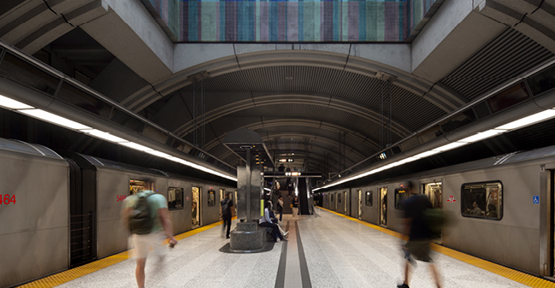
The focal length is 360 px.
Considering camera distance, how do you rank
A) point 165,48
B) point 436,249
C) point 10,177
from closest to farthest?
point 436,249, point 10,177, point 165,48

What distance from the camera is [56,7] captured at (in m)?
5.75

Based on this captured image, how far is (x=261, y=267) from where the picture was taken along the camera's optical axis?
660cm

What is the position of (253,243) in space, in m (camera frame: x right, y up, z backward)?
(-0.56, -2.33, -8.43)

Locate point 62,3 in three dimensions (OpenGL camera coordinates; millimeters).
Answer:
(-3386, 2216, -5705)

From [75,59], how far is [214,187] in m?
9.51

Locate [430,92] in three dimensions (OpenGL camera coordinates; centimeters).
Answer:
(419, 140, -961)

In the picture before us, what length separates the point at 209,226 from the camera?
52.3 ft

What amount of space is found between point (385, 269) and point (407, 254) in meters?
1.99

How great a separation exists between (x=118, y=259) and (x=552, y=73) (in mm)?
7747

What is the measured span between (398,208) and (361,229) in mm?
1983

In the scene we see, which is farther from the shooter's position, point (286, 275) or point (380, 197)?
point (380, 197)

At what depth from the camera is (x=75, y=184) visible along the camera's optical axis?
6.82m

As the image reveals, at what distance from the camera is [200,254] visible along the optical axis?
804 cm

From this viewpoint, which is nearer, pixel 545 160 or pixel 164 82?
pixel 545 160

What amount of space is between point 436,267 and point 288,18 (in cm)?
710

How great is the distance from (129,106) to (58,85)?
21.6 ft

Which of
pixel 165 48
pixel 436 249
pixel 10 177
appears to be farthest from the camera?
pixel 165 48

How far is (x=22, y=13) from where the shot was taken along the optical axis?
222 inches

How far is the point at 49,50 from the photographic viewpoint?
8438 mm

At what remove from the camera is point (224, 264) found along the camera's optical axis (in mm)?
6852

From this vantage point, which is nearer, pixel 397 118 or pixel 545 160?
pixel 545 160

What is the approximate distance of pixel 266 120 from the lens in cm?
1793
